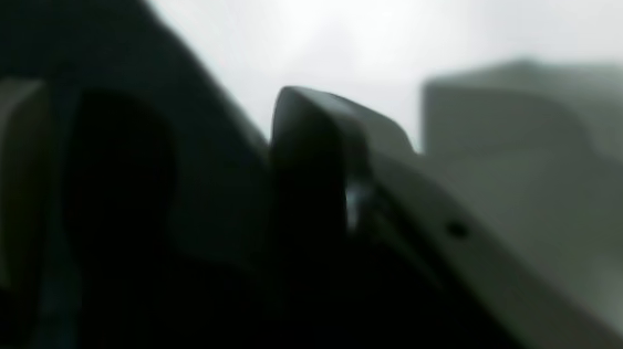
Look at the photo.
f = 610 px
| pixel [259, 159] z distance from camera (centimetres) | 11.3 |
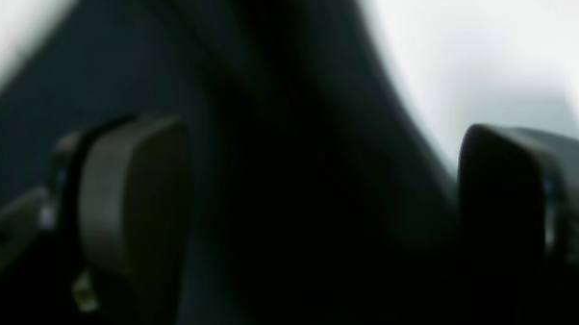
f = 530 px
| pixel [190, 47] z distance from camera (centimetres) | 14.5 |
